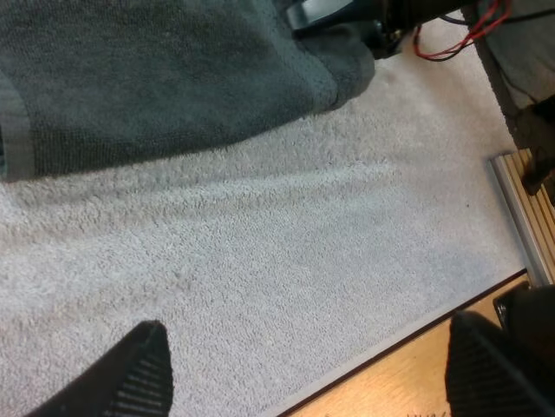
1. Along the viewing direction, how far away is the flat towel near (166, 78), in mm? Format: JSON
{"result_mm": 354}
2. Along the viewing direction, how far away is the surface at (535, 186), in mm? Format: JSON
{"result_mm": 595}
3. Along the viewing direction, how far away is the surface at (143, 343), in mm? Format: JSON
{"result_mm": 89}
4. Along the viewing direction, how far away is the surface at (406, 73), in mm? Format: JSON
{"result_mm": 539}
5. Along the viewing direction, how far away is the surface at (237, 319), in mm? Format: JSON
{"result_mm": 336}
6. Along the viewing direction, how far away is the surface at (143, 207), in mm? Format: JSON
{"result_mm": 319}
